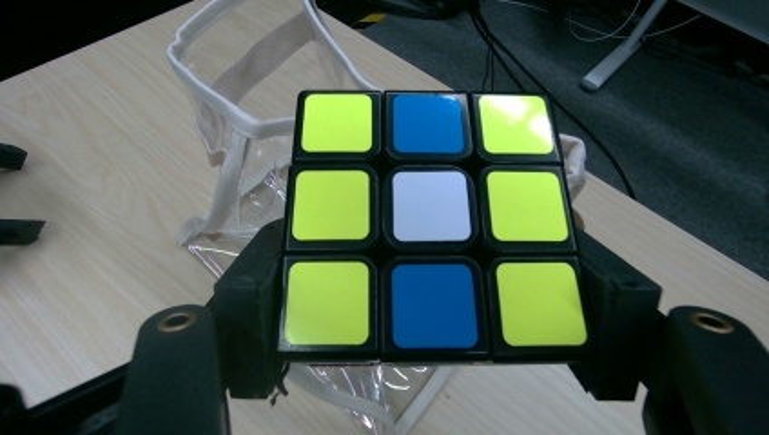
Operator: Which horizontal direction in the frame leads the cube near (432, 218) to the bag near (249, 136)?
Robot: left
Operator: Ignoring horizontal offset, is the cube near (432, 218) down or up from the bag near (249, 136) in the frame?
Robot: down
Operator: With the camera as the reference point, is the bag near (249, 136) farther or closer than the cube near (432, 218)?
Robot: farther
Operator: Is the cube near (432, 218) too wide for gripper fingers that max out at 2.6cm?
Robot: yes
